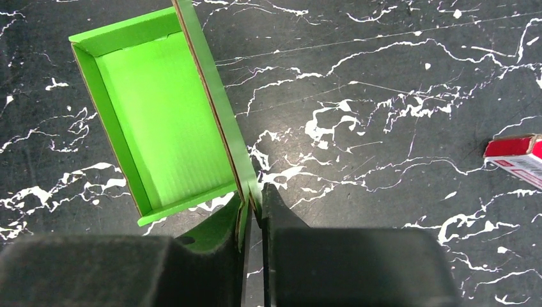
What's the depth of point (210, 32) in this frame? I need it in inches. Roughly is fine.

About 8 inches

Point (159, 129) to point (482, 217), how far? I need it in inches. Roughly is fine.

About 10 inches

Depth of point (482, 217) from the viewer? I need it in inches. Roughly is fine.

About 8 inches

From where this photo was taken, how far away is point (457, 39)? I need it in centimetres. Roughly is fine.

About 22 centimetres

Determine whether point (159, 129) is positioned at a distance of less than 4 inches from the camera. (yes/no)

No

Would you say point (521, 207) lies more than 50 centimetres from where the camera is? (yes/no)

No

